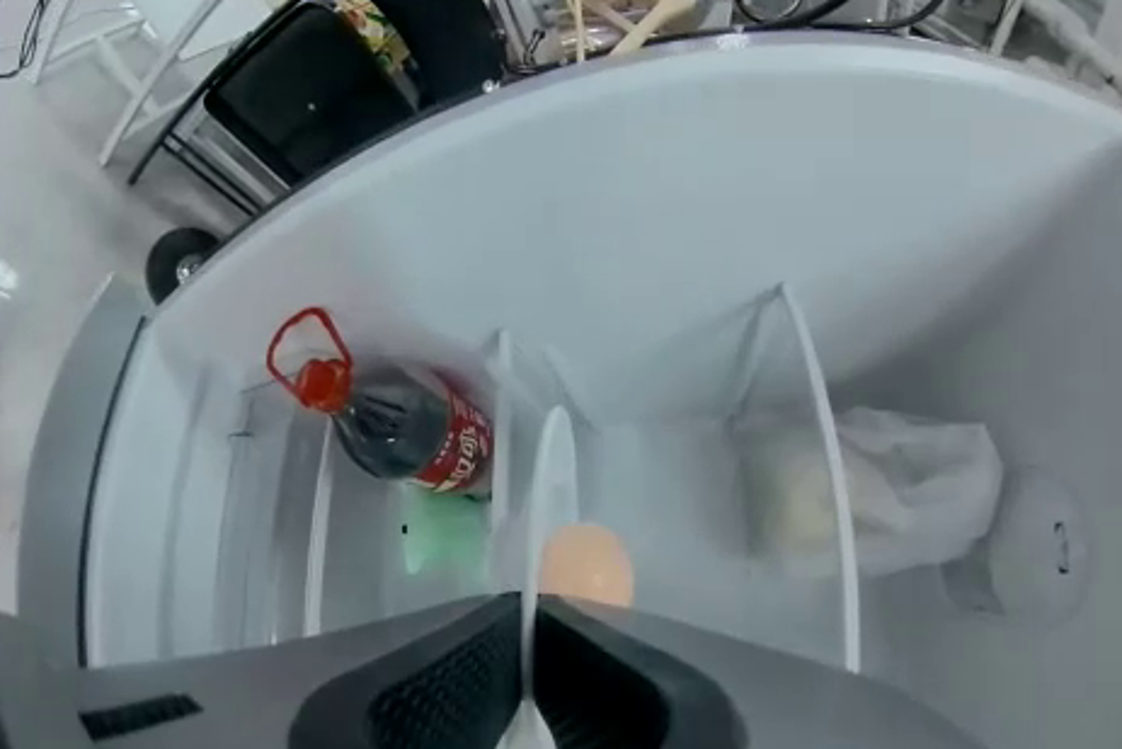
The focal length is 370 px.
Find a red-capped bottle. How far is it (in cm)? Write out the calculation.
Position in the image: (405, 422)
Endpoints: (356, 461), (407, 364)
Size in pixels = sqrt((407 - 356)^2 + (461 - 364)^2) = 110 px
True size: about 9.0 cm
Depth = focal length * true size / size in pixels = 370 * 9.0 / 110 = 30.3 cm
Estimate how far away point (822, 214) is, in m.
0.157
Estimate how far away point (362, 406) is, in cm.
26.2
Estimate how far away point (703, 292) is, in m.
0.230
